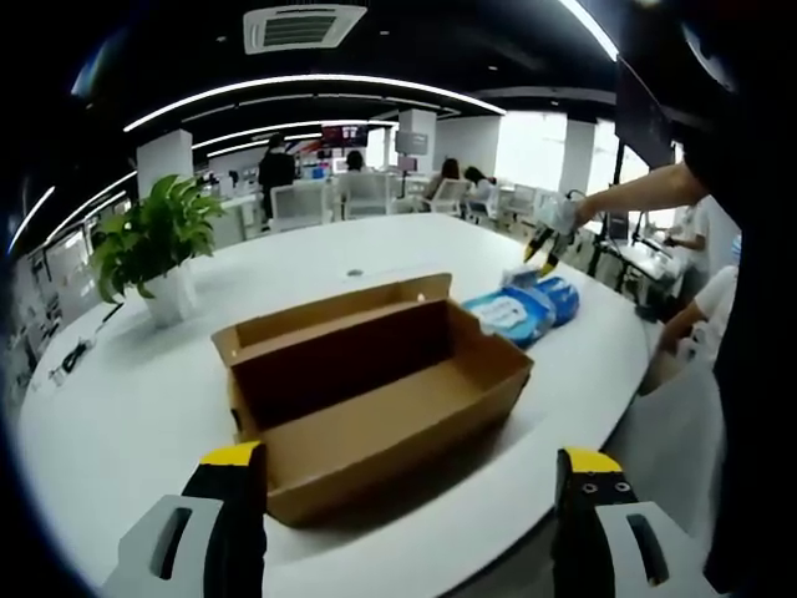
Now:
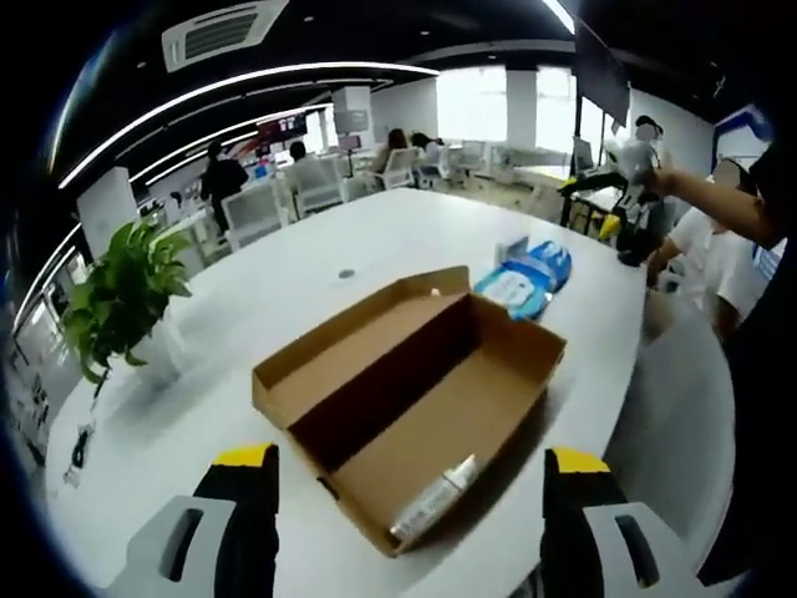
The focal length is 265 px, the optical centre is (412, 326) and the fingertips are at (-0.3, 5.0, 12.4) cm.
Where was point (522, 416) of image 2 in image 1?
[451, 421]
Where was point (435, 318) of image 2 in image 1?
[401, 312]
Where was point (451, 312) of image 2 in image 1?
[423, 313]
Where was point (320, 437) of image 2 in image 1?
[262, 387]
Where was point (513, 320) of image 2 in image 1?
[485, 334]
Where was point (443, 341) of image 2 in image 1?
[410, 340]
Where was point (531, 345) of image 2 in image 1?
[497, 361]
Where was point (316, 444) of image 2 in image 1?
[255, 391]
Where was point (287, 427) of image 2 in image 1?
[230, 366]
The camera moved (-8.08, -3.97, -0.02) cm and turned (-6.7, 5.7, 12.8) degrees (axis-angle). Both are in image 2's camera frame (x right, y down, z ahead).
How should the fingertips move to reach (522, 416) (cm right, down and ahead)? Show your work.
Match in image 1: (451, 421)
Lens distortion: too large to triangulate
Depth by eye ≈ 22.5 cm
Right of the camera ≈ 10.4 cm
Down from the camera ≈ 8.5 cm
Offset = (right, down, depth) − fingertips = (10.4, 8.5, 22.5) − (-0.3, 5.0, 12.4) = (10.7, 3.5, 10.1) cm
Would closing now pinch that exact spot? no
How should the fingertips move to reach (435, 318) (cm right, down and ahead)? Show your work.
Match in image 1: (401, 312)
Lens distortion: small
With the camera's turn undone = (401, 312) rotated by (6.7, -5.7, -12.8) degrees = (368, 286)
Parallax in x = 368 − 435 = -67 px
Pixels from centre = 368 − 412 = -44 px
Depth = (focal length × move right − pixels from centre × move ahead) / parallax = (265 × (-8.08) − (-44) × (-0.02)) / (-67) = (-2141.2 − 0.88) / (-67) = -2142.08 / (-67) = 32.0 cm
Right of the camera = (x − centre x) × depth / focal length = (435 − 412) × 32.0 / 265 = 2.8 cm
Down from the camera = (y − centre y) × depth / focal length = (318 − 326) × 32.0 / 265 = -1.0 cm
Offset = (right, down, depth) − fingertips = (2.8, -1.0, 32.0) − (-0.3, 5.0, 12.4) = (3.1, -6.0, 19.6) cm
Would closing now pinch that exact spot? no
